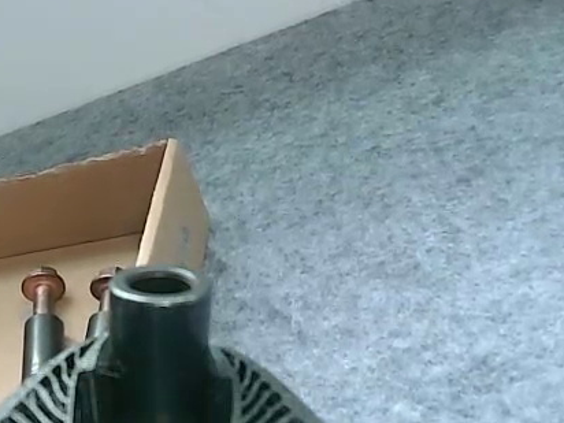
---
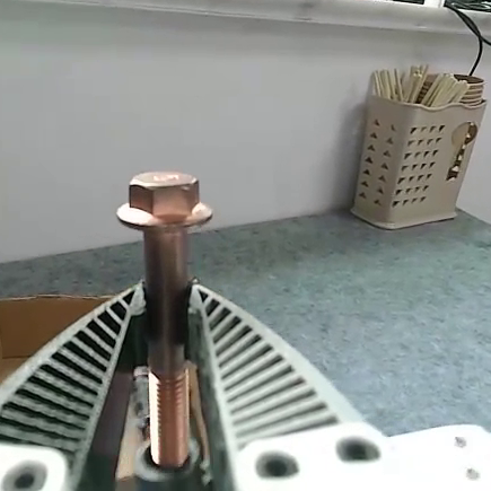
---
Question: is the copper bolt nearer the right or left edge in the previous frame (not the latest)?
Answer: left

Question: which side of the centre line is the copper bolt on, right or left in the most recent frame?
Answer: left

